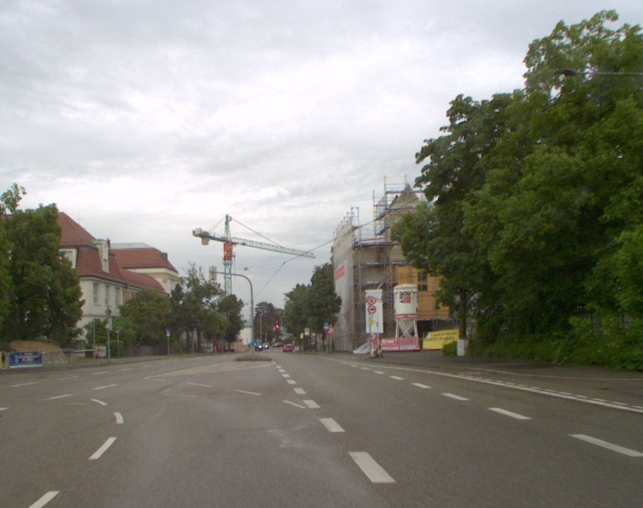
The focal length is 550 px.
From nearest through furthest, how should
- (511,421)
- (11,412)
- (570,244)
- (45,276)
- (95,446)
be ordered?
(95,446)
(511,421)
(11,412)
(570,244)
(45,276)

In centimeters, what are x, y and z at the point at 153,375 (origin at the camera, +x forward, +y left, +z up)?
(2052, 662, -464)

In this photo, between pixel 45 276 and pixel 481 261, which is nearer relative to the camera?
pixel 481 261

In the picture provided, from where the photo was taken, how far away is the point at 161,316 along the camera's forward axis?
2562 inches

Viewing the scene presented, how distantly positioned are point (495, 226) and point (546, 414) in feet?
50.8

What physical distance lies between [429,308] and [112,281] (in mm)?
37268

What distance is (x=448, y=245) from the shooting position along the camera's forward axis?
30918 mm

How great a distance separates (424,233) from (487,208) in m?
12.5

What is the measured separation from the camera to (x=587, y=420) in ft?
31.8

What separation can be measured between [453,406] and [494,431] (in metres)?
3.17

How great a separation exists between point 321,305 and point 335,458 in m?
53.1

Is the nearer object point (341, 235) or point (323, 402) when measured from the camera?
point (323, 402)

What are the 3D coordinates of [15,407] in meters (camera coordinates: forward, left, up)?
(11.06, 6.72, -3.29)

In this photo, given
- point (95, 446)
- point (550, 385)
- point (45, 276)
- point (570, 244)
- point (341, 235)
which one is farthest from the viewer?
point (341, 235)

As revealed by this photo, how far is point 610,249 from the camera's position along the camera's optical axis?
75.3ft

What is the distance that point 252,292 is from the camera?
123 feet

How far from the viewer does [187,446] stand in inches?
279

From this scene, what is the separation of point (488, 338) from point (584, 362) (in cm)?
1116

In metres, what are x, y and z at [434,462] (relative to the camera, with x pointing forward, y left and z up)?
(6.40, -1.29, -2.41)

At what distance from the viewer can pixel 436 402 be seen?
12.1m

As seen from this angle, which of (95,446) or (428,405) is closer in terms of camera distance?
(95,446)

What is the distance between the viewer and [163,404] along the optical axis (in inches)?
459

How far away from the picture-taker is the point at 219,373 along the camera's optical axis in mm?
21467
